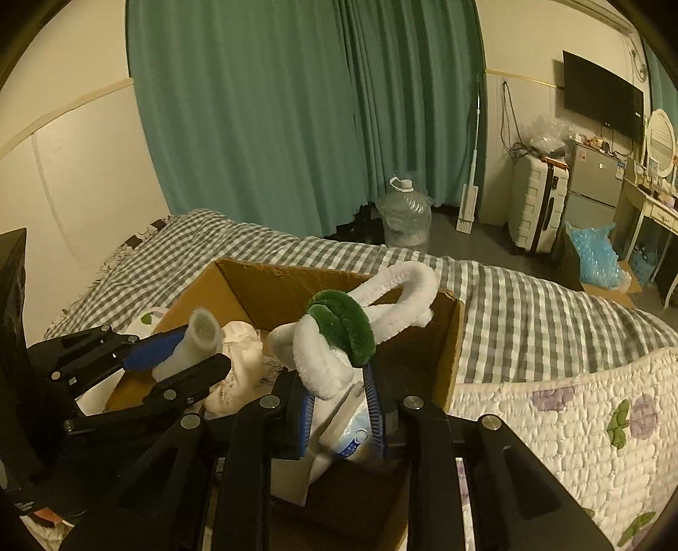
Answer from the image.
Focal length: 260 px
[request] Which is the far one, the spot at [227, 480] or the spot at [373, 459]?
[reply] The spot at [373, 459]
[request] Can you measure the spot at [449, 364] to the spot at [165, 110]?
[reply] Around 952 mm
[request] How much deeper does the spot at [165, 110] sit in the image than the spot at [449, 364]?
[reply] Around 419 mm
[request] Depth ordering question: the spot at [273, 321] in front of the spot at [492, 94] relative to the camera? (Y/N)
[reply] Y
[request] What distance separates the spot at [510, 267] from the camera?
[reply] Around 1304 mm
